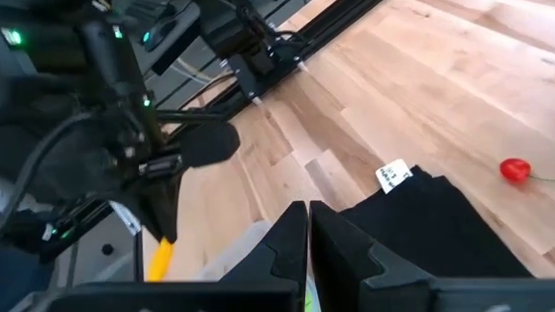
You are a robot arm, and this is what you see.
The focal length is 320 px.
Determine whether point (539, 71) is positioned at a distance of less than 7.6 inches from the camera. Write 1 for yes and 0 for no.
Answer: 0
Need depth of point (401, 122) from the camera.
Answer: Estimated at 422 millimetres.
